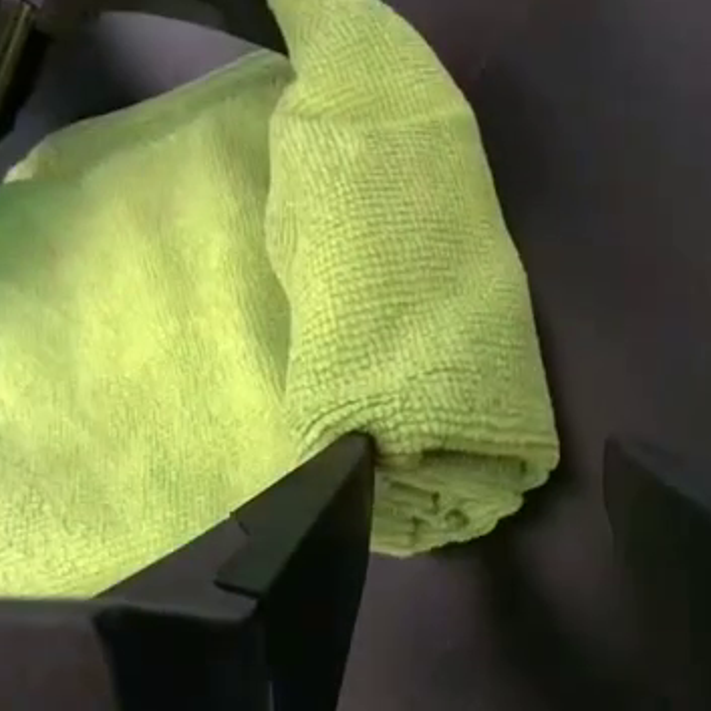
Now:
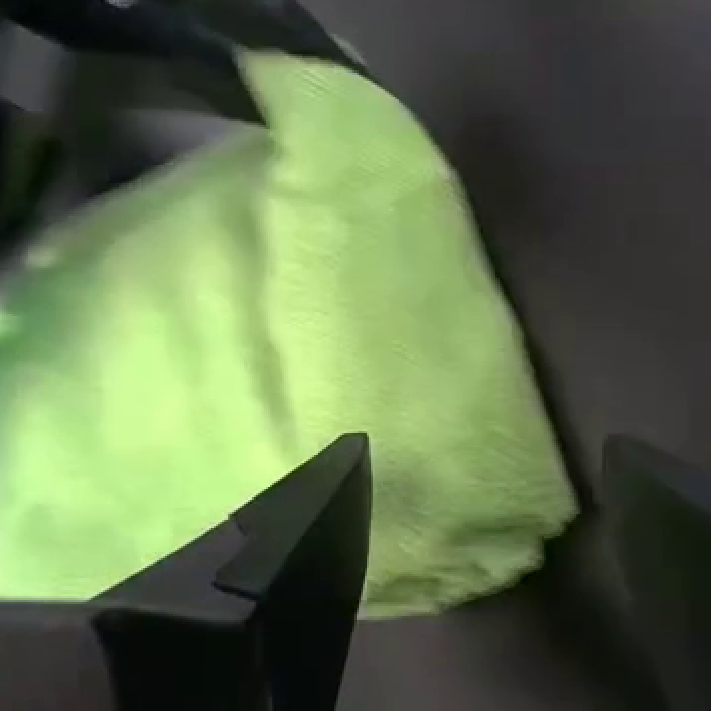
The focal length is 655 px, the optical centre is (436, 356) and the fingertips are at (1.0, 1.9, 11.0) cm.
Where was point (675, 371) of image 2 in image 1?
[667, 344]
